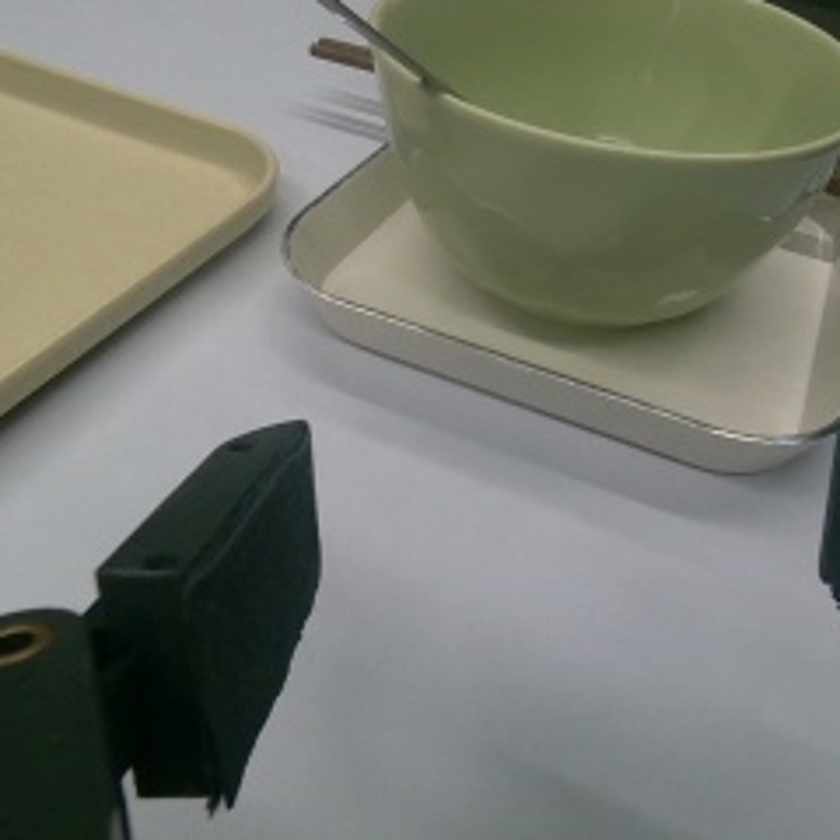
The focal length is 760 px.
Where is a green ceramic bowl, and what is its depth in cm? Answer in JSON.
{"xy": [624, 162], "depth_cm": 14.4}
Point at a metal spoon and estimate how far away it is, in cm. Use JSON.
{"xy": [376, 43], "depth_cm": 15.9}
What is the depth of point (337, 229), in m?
0.218
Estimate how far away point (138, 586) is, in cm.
6.3
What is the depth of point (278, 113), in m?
0.287
